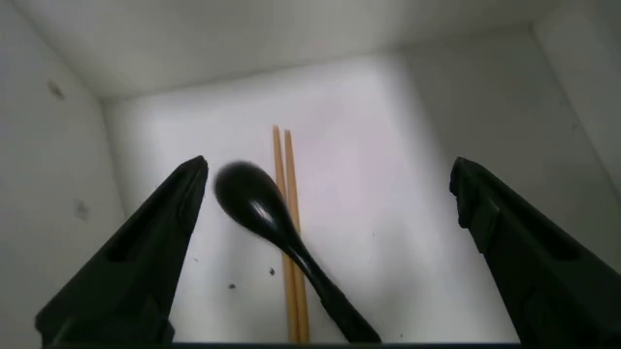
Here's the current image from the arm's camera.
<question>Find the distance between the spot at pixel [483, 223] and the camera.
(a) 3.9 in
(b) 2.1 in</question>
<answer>(a) 3.9 in</answer>
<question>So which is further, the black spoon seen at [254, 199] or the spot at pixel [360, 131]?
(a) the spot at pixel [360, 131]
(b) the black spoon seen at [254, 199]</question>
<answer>(a) the spot at pixel [360, 131]</answer>
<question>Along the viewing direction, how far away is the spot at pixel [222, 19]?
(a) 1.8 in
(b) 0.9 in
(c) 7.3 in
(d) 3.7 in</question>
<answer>(c) 7.3 in</answer>
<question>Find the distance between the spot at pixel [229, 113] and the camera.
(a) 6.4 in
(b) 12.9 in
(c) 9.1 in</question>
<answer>(c) 9.1 in</answer>
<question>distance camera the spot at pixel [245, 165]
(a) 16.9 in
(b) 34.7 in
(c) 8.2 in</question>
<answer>(c) 8.2 in</answer>
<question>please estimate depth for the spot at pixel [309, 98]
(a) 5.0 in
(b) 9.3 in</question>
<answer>(b) 9.3 in</answer>
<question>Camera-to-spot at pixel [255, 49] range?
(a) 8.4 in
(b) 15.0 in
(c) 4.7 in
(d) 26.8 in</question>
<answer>(a) 8.4 in</answer>
